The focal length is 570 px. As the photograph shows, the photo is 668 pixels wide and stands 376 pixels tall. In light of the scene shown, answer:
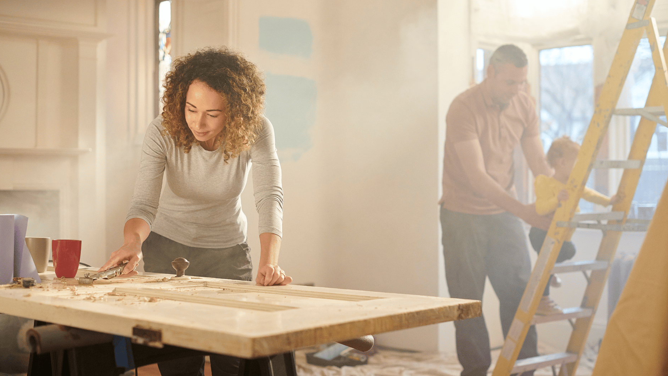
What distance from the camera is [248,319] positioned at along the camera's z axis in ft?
2.65

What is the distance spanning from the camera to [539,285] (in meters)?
2.16

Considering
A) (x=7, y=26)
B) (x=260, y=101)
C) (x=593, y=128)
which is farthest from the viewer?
(x=7, y=26)

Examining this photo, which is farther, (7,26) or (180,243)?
(7,26)

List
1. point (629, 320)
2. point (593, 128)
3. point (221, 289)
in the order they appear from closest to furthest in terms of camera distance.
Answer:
point (629, 320) < point (221, 289) < point (593, 128)

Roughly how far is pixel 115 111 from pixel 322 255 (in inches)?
77.3

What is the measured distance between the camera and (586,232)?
3.08 meters

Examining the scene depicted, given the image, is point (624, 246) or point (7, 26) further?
point (7, 26)

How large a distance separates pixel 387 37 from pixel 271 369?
9.93 feet

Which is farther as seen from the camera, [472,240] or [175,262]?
[472,240]

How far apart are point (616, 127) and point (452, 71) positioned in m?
0.96

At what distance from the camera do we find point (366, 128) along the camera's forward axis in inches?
151

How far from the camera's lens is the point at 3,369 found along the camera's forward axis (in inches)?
115

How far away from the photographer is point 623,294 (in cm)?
75

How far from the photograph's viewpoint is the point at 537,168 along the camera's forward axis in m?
3.05

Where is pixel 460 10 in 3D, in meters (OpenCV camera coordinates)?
(0.74, -1.04, 3.34)

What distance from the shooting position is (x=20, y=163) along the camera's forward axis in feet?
13.0

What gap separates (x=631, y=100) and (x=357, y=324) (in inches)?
100

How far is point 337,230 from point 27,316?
3.05 meters

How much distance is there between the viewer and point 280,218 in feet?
5.18

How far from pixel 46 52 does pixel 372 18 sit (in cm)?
233

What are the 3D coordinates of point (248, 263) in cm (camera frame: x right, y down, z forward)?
(-28, 24, 183)

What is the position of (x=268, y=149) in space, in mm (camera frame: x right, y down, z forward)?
(-190, -110, 1641)
